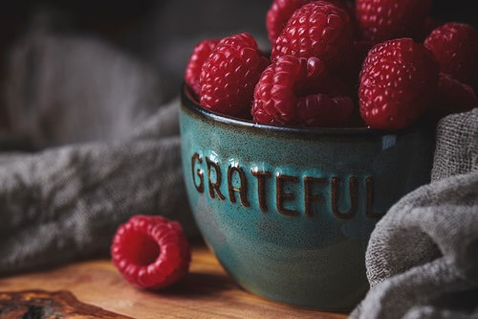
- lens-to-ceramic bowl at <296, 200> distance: 354 mm
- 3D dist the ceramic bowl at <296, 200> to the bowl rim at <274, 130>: 23 mm
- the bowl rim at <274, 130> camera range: 347 mm
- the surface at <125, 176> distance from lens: 445 mm
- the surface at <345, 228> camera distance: 355 mm
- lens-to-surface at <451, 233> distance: 320 mm
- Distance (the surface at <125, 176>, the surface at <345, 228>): 118 mm
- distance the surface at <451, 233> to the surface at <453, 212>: 7 mm
